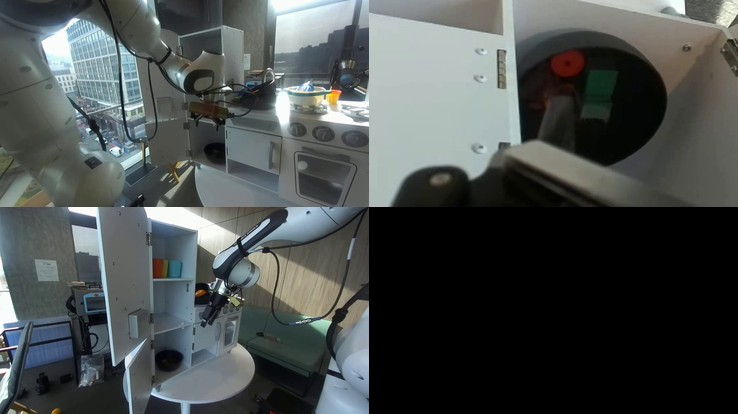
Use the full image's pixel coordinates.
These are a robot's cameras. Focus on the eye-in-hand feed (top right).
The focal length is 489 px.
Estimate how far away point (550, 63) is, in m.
0.52
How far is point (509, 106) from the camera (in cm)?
31.8
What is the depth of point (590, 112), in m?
0.54
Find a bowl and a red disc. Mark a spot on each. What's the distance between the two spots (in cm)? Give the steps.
Bowl: at (644, 105), depth ≈ 51.9 cm
Red disc: at (568, 63), depth ≈ 51.8 cm
Offset in the image plane ≈ 9.3 cm
Depth offset = 51.9 - 51.8 = 0.1 cm
Straight-line distance = √(offset in the image plane² + depth offset²) = √(9.3² + 0.1²) = 9.3 cm
